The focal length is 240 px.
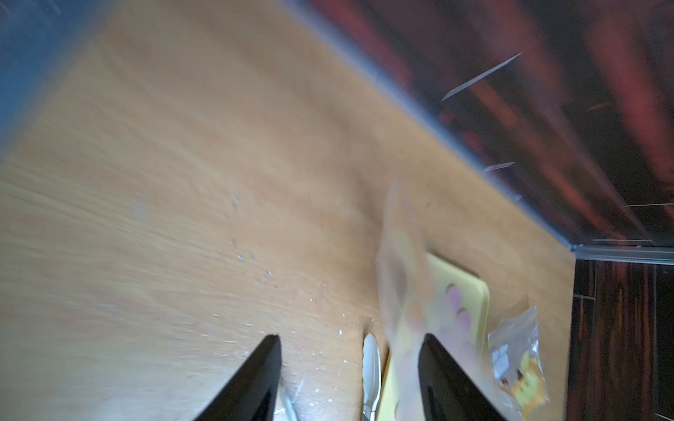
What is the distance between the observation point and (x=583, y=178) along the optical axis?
0.50 meters

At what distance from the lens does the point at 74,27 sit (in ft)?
0.76

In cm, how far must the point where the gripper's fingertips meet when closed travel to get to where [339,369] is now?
28.2

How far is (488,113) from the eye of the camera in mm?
423

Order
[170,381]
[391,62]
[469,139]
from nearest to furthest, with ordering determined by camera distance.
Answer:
[170,381] < [391,62] < [469,139]

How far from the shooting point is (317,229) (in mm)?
335

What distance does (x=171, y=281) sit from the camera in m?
0.25

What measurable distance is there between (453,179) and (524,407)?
523 millimetres

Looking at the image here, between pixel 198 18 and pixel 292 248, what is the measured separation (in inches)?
11.47

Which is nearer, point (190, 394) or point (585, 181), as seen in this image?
point (190, 394)

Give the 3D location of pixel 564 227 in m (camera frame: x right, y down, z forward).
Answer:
(0.640, 0.040, 0.683)

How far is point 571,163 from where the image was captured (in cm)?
47.5

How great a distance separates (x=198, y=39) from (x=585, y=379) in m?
1.10

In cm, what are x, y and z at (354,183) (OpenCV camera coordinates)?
(1.7, -4.3, 37.4)

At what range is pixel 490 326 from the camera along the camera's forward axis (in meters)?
0.51

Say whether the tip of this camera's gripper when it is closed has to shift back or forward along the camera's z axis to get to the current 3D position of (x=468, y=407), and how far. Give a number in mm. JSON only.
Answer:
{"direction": "back", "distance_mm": 31}

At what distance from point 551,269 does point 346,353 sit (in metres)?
0.71

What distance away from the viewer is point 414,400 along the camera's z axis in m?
0.39

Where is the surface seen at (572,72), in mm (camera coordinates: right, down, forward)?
(319, -185, 329)

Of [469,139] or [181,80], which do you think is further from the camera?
[469,139]

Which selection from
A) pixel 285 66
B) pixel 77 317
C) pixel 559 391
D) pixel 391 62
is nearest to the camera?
pixel 77 317

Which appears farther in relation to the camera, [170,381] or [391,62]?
[391,62]

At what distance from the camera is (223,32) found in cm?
30.2

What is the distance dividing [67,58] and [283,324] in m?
0.34

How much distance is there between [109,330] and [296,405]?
216mm

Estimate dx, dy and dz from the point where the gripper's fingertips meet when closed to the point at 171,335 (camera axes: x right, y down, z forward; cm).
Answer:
(-17.7, 6.8, 14.7)

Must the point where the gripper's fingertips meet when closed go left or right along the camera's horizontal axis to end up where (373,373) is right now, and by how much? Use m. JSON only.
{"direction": "right", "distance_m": 0.044}
